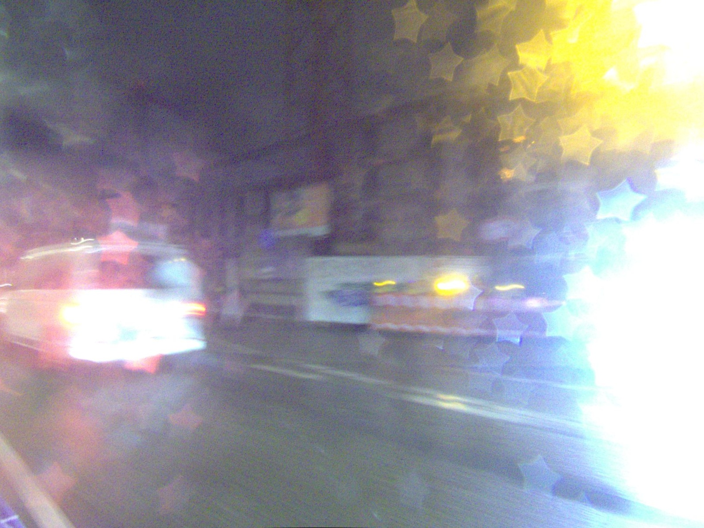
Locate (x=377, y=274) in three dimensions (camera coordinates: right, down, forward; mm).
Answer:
(657, 280, 11627)

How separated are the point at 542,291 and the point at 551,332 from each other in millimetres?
915

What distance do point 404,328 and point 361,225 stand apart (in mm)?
12630

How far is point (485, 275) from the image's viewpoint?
35.6 feet

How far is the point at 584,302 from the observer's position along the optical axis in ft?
33.3

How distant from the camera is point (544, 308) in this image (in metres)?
10.5

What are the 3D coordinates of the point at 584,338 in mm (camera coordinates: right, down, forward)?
(5314, 1666, 10493)

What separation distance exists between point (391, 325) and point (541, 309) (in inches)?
137

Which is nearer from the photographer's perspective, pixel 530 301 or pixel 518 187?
pixel 530 301

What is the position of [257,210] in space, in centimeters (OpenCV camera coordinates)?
(-618, -341, 2832)

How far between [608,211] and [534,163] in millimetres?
7820

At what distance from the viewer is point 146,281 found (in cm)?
571

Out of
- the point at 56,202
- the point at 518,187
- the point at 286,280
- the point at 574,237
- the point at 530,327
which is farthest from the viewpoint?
the point at 518,187

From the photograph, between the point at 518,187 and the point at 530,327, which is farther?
the point at 518,187

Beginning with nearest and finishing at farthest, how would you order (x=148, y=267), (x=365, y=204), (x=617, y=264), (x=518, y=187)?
(x=148, y=267)
(x=617, y=264)
(x=518, y=187)
(x=365, y=204)

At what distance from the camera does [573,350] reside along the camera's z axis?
975 cm

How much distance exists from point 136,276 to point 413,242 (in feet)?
51.0

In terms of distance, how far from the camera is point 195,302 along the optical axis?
6.33 meters

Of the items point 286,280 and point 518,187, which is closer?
point 286,280

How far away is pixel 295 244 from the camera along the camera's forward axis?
15.5 metres

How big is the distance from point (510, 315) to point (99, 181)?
40.3 ft

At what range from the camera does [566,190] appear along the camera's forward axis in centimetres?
1135

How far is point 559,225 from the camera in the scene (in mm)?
11383
